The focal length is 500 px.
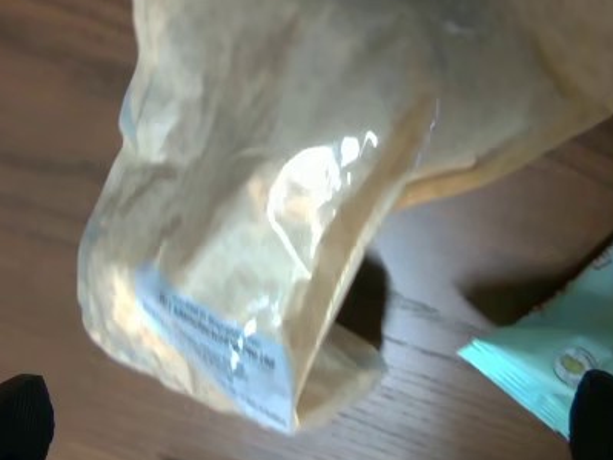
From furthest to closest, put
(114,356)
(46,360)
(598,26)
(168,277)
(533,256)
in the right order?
(46,360) > (114,356) > (533,256) > (168,277) > (598,26)

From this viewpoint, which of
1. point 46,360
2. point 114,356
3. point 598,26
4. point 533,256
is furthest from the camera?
point 46,360

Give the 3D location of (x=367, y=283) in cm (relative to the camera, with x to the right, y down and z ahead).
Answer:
(2.5, 2.2, 20.5)

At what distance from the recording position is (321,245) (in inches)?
5.47

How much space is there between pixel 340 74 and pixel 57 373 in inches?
8.30

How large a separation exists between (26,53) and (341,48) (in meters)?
0.13

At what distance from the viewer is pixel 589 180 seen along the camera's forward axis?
179mm

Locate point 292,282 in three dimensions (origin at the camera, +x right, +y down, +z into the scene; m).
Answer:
(-0.004, 0.015, 0.145)

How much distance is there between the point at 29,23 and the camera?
183 millimetres

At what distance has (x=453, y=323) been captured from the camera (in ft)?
0.68

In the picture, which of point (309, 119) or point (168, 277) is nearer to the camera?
point (309, 119)

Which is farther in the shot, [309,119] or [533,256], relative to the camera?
[533,256]

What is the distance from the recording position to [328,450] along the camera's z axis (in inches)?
9.49

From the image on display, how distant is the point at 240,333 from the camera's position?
15.9 cm

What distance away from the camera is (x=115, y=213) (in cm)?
19.3

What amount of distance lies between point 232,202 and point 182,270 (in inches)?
1.28

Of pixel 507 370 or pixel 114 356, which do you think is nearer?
pixel 507 370

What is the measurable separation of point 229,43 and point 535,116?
8.8 cm

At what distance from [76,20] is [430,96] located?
0.449ft

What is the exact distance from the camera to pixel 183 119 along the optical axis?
0.569 feet

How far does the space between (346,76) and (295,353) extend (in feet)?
0.26

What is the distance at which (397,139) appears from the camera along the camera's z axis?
126 millimetres

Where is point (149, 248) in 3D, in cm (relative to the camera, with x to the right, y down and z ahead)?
(-5.6, 0.7, 17.6)
